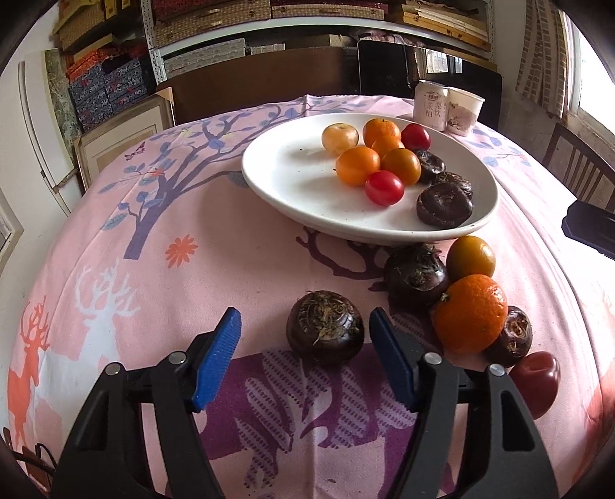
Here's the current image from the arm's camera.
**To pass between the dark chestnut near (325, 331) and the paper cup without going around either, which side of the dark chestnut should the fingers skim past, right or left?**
right

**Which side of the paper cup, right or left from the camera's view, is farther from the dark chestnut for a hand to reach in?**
right

